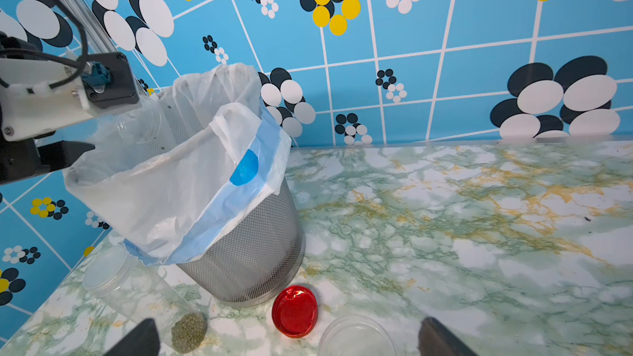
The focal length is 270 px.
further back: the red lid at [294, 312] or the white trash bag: The red lid.
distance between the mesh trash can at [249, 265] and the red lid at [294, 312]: 4 inches.
